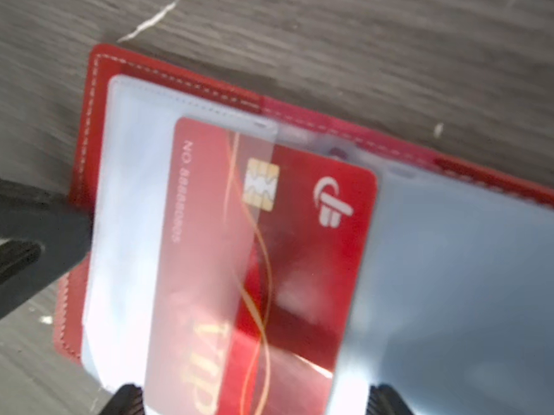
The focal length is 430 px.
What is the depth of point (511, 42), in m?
0.084
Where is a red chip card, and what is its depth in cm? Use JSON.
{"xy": [266, 217], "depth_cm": 10.7}
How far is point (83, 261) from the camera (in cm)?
13.9
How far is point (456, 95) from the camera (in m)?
0.090
